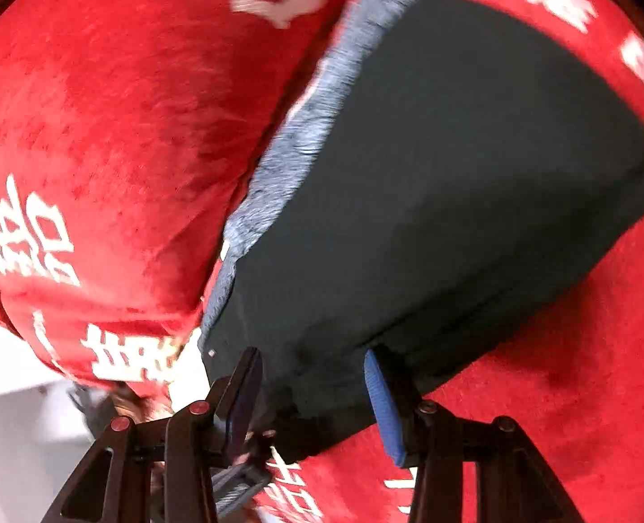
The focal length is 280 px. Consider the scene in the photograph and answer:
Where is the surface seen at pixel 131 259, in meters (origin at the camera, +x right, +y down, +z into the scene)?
(-0.236, -0.008, 0.285)

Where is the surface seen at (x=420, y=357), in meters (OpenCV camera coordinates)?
(0.052, 0.049, 0.131)

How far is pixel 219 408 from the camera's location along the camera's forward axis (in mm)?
78

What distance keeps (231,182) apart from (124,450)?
0.255m

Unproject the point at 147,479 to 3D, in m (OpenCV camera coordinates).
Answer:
(-0.055, 0.068, 0.053)

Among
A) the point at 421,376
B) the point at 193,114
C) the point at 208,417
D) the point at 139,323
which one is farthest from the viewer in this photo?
the point at 139,323

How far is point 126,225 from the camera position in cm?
24.3

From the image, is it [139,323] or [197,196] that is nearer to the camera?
[197,196]

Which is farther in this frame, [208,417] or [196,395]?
[196,395]

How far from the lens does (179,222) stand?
0.894ft

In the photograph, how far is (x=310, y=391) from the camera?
0.183 m

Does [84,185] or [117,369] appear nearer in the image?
[84,185]

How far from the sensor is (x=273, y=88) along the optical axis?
19.4 cm

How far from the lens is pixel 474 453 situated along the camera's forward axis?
0.060 meters

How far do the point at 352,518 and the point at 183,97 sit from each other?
42.8 cm

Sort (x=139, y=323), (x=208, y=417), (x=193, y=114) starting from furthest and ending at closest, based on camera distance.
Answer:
(x=139, y=323)
(x=193, y=114)
(x=208, y=417)

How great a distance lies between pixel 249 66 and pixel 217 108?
0.044m

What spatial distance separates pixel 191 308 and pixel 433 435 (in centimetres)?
47.8

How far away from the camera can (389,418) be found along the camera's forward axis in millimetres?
83

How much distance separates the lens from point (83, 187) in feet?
0.628

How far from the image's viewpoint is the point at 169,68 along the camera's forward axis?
0.451 feet

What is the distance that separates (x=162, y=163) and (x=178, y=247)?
0.124 meters

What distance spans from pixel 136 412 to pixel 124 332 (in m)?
0.524
